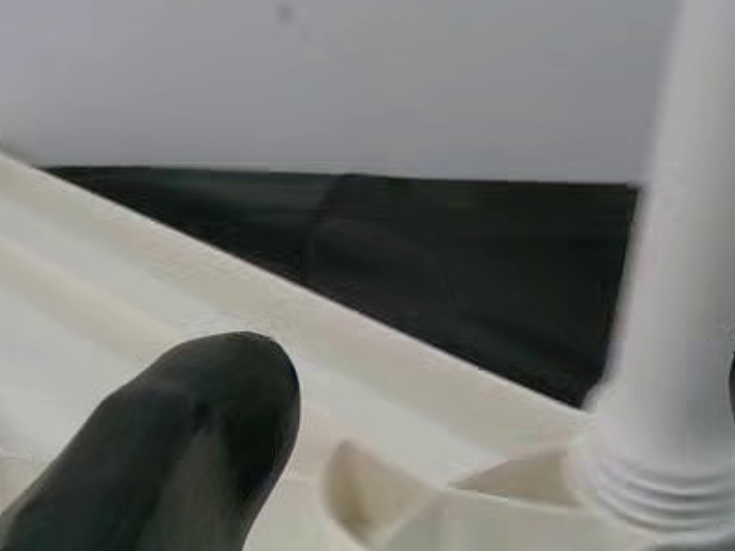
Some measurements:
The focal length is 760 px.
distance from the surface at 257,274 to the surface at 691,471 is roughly 0.209 m
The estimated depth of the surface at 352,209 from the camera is 0.440 m.
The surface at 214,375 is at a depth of 0.084 m.
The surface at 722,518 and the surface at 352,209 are 0.294 m apart.
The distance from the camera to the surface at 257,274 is 0.339 m.
